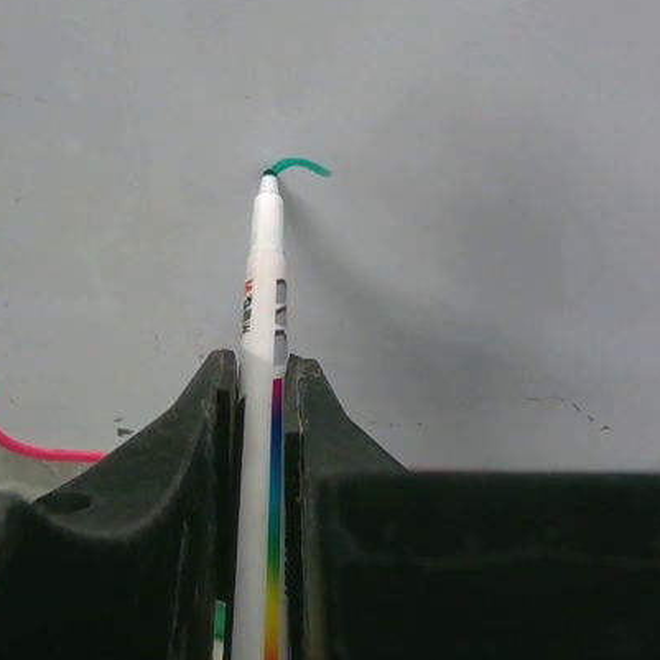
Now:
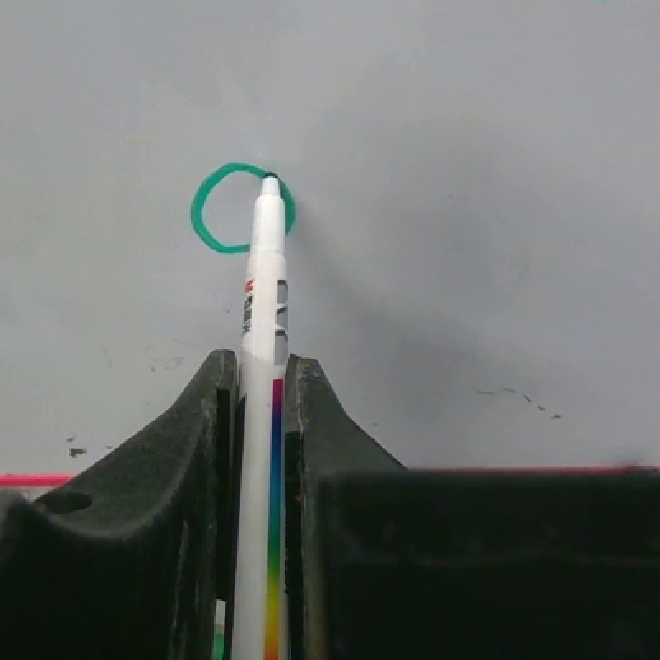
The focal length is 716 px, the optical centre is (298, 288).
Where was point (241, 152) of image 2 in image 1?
[299, 146]
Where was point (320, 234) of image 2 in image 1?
[377, 227]
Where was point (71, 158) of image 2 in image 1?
[135, 147]
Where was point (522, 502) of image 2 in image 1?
on the gripper
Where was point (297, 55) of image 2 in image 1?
[361, 47]
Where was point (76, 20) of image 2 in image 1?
[144, 11]
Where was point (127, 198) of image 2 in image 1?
[188, 187]
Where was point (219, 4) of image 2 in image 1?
out of view
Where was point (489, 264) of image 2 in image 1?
[548, 261]
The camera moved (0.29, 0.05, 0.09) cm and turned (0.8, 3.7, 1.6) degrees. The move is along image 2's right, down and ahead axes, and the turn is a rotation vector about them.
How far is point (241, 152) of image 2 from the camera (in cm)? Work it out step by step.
In image 1: (299, 146)
Lens distortion: small
With the camera's turn undone = (299, 146) rotated by (-0.8, -3.7, -1.6) degrees = (249, 157)
Shift in x = 249 - 241 = 8 px, too small to triangulate
Depth ≈ 19.2 cm
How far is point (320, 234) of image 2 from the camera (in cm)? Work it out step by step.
In image 1: (377, 227)
Lens distortion: small
With the camera's turn undone = (377, 227) rotated by (-0.8, -3.7, -1.6) degrees = (329, 236)
Shift in x = 329 - 320 = 9 px, too small to triangulate
Depth ≈ 21.3 cm
